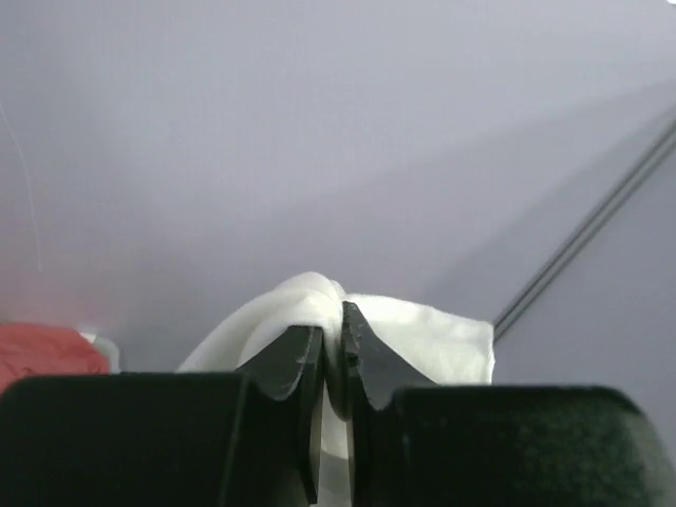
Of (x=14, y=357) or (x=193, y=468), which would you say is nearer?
(x=193, y=468)

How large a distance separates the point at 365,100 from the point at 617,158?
0.547 meters

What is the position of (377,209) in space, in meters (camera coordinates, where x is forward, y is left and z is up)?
(0.677, -0.062, 0.078)

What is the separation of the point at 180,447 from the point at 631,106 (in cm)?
89.0

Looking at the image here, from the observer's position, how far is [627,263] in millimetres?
812

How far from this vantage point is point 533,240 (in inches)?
33.85

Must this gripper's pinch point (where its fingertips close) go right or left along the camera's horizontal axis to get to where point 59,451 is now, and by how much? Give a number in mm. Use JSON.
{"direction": "left", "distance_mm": 19}

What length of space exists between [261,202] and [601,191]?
0.684 m

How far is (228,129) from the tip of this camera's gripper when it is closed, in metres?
0.435

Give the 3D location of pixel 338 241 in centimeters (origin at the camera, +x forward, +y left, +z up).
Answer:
(69.7, 0.2, 2.7)

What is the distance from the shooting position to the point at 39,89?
433 millimetres

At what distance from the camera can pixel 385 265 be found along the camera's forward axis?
772 mm

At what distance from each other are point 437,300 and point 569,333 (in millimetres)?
292

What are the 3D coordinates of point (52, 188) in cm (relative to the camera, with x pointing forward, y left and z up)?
(50.4, 35.6, 8.5)

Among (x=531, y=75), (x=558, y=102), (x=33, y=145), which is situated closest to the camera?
(x=33, y=145)

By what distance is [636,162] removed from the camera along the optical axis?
80.0 centimetres

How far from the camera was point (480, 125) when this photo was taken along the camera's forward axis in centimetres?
63.0

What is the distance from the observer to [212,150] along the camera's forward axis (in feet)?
1.743

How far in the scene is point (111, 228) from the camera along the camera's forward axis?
56.3 centimetres

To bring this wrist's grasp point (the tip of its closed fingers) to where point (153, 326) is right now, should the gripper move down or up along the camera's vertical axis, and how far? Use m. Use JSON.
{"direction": "down", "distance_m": 0.102}

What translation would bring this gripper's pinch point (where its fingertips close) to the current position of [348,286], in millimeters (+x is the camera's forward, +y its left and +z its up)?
(633, -18, -36)

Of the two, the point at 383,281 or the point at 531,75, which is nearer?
the point at 531,75

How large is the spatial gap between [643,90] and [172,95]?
0.746 metres

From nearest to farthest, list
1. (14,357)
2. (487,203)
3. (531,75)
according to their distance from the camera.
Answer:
(14,357) → (531,75) → (487,203)

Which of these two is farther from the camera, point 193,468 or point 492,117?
point 492,117

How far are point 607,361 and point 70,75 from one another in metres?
0.987

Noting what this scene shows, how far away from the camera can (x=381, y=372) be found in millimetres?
83
